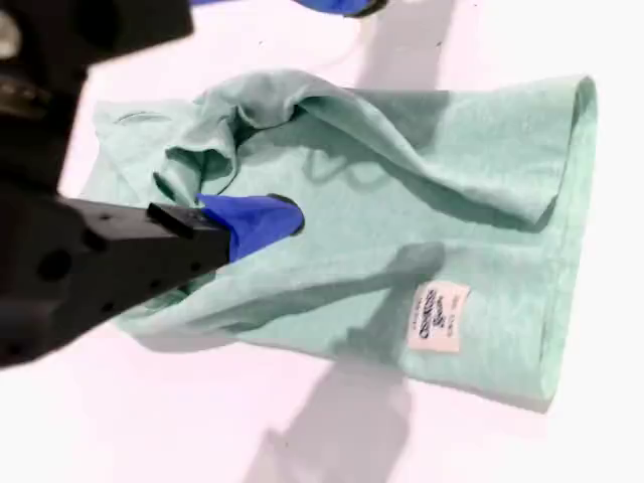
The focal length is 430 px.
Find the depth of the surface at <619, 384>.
13.1cm
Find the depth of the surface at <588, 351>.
13.7cm
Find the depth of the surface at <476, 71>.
19.2cm
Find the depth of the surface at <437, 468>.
14.6cm
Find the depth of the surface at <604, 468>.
12.6cm
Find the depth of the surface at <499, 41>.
19.1cm
